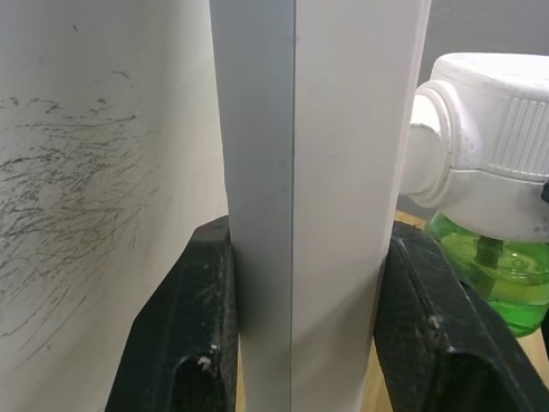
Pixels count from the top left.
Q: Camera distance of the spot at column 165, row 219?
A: 18.2 cm
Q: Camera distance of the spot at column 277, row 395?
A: 9.2 cm
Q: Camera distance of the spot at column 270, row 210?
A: 7.0 cm
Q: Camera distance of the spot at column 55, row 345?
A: 13.1 cm
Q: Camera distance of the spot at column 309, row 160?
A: 6.6 cm
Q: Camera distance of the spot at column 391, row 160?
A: 6.7 cm
